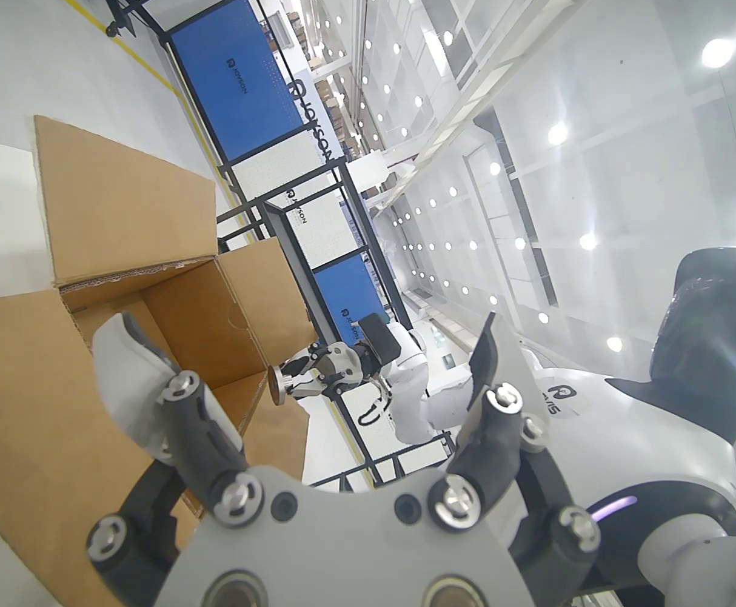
[request] What's the depth of the surface at <564, 449> in this frame? (in m)
[reply] 0.35m
[request] Figure out whether the surface at <593, 124> or the surface at <73, 42> is nearer the camera.
[reply] the surface at <73, 42>
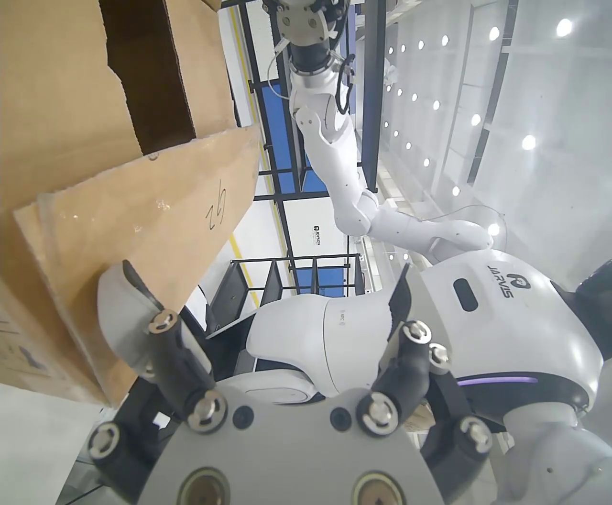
[request] What's the depth of the surface at <406, 82> in this frame? (in m)
[reply] 4.87m
[request] Figure out whether the surface at <332, 5> or the surface at <293, 78> is nearer the camera.
[reply] the surface at <332, 5>
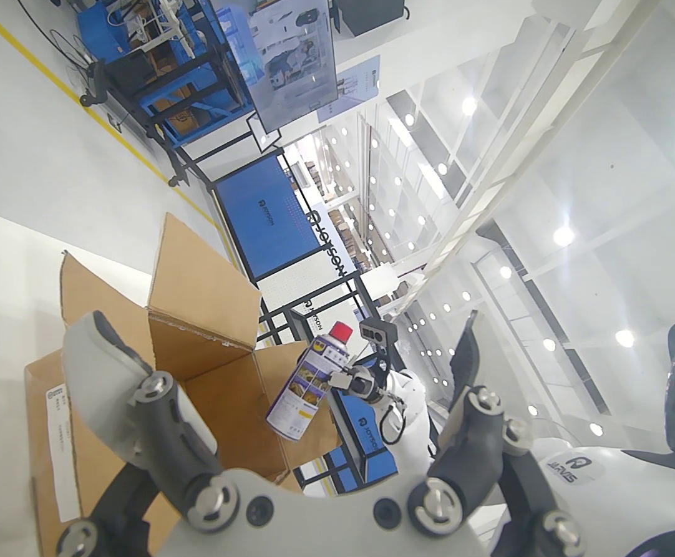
[request] What's the depth of the surface at <604, 420> in this frame? (in m)
[reply] 4.46m
[request] Figure out whether the surface at <180, 485> or the surface at <238, 186> is nearer the camera.
[reply] the surface at <180, 485>
